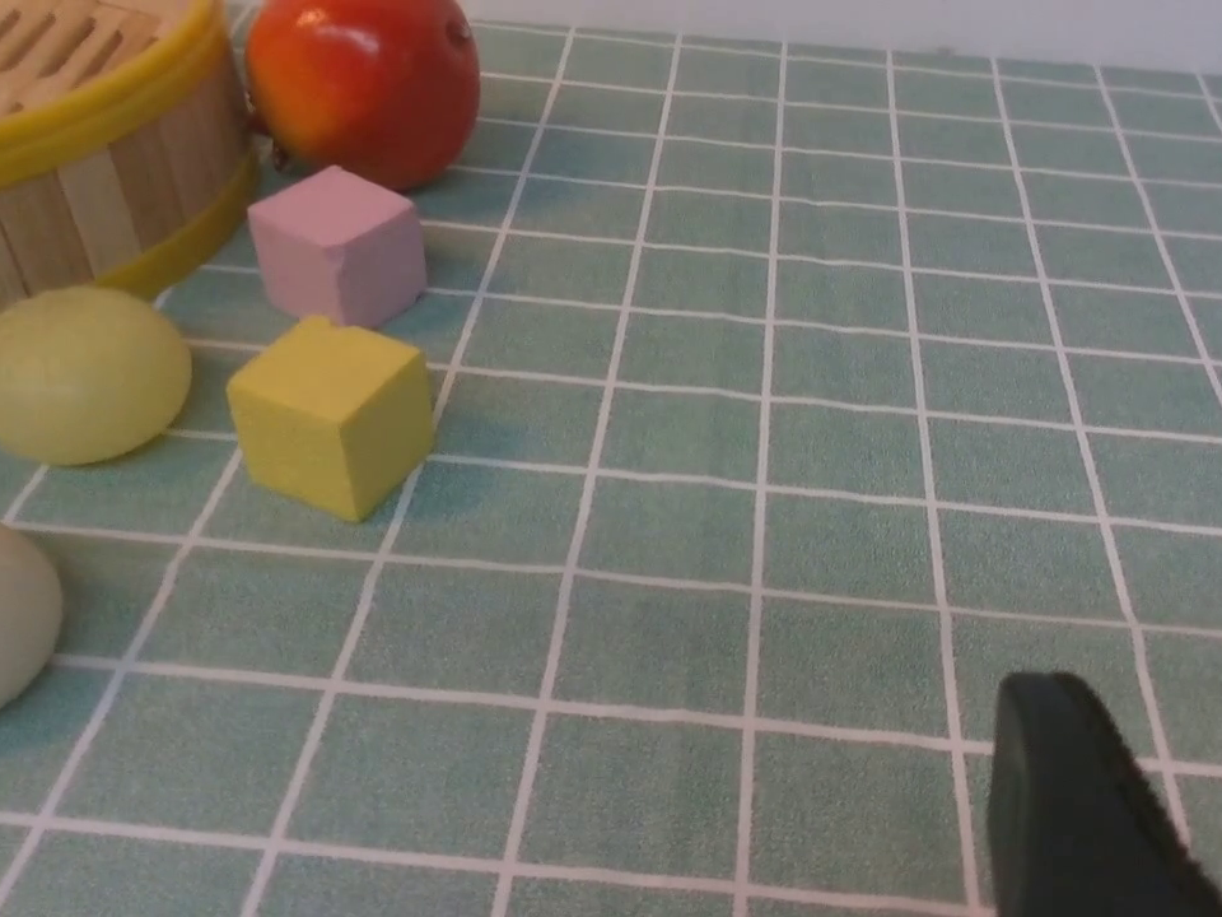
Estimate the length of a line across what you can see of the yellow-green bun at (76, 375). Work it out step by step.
Actual size ~ 4.6 cm
Edge pixels: (44, 292), (109, 460)
Size in the image = sqrt((109 - 44)**2 + (460 - 292)**2) = 180 px
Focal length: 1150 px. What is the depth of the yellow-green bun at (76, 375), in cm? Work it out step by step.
Distance = focal length * actual size / size in the image = 1150 * 4.6 / 180 = 29.4 cm
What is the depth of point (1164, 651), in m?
0.286
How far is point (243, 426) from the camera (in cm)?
29.2
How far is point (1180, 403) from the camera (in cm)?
35.8
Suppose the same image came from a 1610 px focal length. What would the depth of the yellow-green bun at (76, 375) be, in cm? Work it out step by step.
Distance = focal length * actual size / size in the image = 1610 * 4.6 / 180 = 41.1 cm
